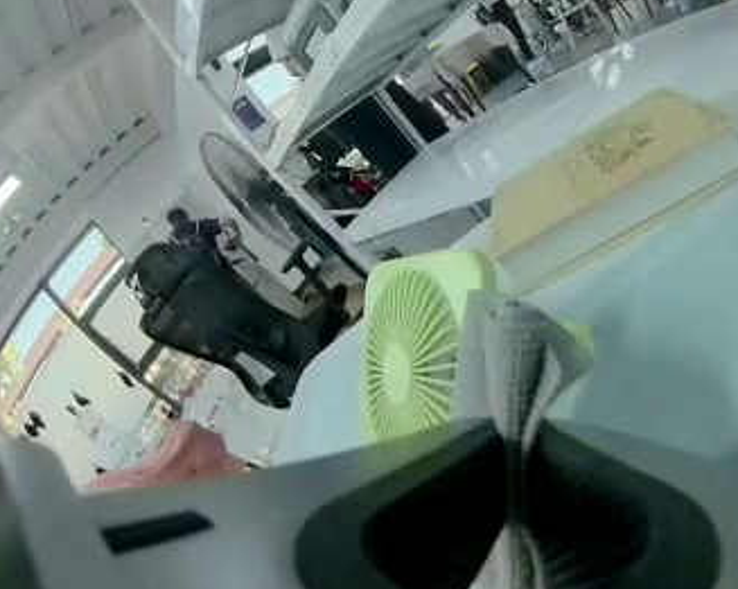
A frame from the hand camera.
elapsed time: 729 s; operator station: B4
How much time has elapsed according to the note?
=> 729 seconds
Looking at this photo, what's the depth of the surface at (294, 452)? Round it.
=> Close to 42 centimetres.
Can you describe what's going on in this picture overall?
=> A gripper holds a piece of grey fabric above a pale table, with a light green fan and a tan box nearby. Behind the table are a black office chair, a tall dark fan and a person in a bright, white-walled room with large windows. The whole view is tilted.
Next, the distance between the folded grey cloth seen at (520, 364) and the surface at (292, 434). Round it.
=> Looks like 42 centimetres.
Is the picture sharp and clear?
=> No, it looks rather soft and blurry, though the room is brightly lit.
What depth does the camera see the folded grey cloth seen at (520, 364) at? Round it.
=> About 9 centimetres from the camera.
